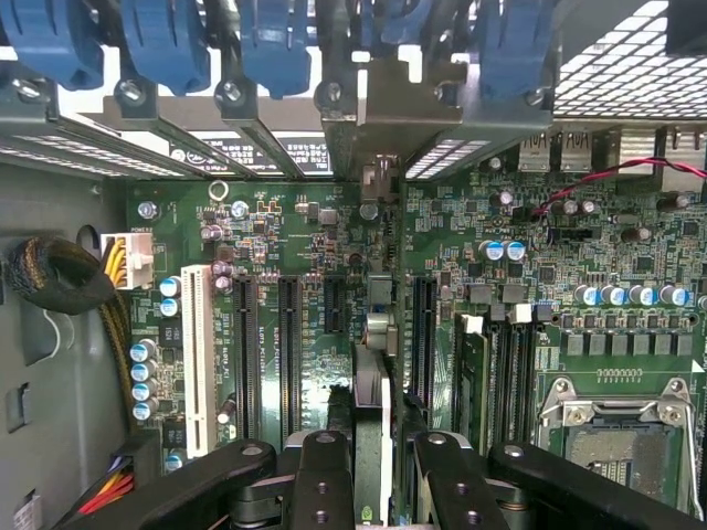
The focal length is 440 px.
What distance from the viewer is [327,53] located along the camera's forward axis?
0.086 m

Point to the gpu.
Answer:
[373,430]

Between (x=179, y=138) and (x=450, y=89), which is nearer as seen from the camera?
(x=450, y=89)

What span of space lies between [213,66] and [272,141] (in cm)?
3.4

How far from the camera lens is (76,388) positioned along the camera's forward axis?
173 millimetres

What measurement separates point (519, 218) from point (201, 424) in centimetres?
17.1

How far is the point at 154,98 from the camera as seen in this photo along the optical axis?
0.086m

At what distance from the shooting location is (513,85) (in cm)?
8.0

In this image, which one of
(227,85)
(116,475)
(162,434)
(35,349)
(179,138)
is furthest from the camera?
(162,434)

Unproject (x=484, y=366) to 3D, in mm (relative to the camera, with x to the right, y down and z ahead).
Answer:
(54, 40, 179)

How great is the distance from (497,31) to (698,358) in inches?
8.31

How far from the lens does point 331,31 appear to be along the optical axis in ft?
0.273

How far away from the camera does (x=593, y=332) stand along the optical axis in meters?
0.203

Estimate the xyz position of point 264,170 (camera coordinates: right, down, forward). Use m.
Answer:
(-0.036, -0.041, 0.178)

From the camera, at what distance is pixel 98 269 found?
6.46 inches

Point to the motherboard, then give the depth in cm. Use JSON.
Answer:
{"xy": [319, 236], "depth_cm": 19.8}

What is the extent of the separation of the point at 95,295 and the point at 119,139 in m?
0.066

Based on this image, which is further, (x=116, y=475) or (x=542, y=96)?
(x=116, y=475)

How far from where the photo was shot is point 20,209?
0.143 m
